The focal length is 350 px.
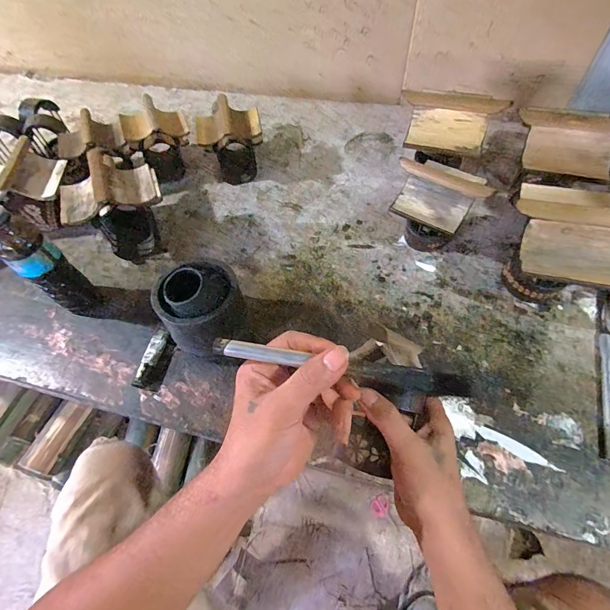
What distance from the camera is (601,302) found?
1.617ft

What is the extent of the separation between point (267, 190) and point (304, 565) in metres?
0.826

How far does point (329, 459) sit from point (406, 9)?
0.754 meters

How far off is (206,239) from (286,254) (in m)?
0.150

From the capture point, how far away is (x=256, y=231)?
61.9cm

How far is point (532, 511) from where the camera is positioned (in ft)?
1.252

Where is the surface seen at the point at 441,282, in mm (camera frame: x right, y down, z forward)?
(207, -35, 538)

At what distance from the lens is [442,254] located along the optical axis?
1.838ft

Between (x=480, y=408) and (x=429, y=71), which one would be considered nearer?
(x=480, y=408)

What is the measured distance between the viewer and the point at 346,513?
0.855 meters

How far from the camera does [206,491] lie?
0.853 ft

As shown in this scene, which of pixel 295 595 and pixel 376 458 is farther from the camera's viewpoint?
pixel 295 595

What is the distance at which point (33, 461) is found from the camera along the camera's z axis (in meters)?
0.713

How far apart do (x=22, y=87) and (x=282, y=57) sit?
0.668m

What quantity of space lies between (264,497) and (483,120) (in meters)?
0.573

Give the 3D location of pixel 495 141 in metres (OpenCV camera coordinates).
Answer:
(0.366, -0.313, 0.680)

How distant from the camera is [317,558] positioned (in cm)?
81.7

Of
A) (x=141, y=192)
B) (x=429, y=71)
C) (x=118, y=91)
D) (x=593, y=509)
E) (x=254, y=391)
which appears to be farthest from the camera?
(x=118, y=91)

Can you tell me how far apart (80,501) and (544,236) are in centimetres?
68.0

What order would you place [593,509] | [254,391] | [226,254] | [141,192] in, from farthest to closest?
[226,254], [141,192], [593,509], [254,391]

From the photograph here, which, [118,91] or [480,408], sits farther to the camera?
[118,91]

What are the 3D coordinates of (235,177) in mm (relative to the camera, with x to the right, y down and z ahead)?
(-133, -244, 677)

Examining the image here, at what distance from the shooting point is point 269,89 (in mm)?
814
